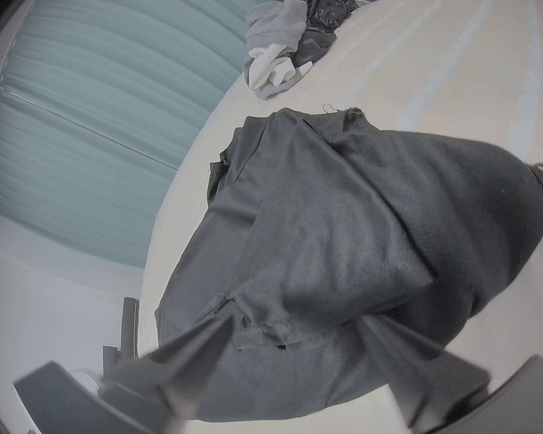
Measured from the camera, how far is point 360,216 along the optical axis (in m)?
0.095

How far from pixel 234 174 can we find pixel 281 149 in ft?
0.321

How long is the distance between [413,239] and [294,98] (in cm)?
25.2

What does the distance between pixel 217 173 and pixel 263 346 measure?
0.876 ft

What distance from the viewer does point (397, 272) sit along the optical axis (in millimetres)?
68

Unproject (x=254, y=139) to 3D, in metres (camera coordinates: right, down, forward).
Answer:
(-0.026, -0.111, 0.241)

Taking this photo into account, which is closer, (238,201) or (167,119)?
(238,201)

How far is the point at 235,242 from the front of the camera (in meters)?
0.200

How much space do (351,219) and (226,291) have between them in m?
0.149

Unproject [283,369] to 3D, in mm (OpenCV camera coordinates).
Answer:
(6, 110, 100)

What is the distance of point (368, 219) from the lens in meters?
0.090

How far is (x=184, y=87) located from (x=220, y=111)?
0.778 meters

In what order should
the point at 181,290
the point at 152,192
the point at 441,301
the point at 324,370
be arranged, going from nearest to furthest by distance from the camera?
the point at 441,301 → the point at 324,370 → the point at 181,290 → the point at 152,192

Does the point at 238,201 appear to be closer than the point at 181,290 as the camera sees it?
Yes

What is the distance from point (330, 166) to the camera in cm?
12.0

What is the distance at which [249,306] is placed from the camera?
137mm

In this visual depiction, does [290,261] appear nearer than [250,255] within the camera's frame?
Yes

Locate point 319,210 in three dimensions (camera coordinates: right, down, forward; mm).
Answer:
(34, -5, 121)

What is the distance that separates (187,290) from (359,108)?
1.118 ft

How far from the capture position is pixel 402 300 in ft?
0.230

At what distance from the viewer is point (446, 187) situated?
63 millimetres

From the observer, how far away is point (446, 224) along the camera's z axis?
2.39 inches

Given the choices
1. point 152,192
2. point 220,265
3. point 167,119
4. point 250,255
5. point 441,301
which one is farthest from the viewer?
point 152,192
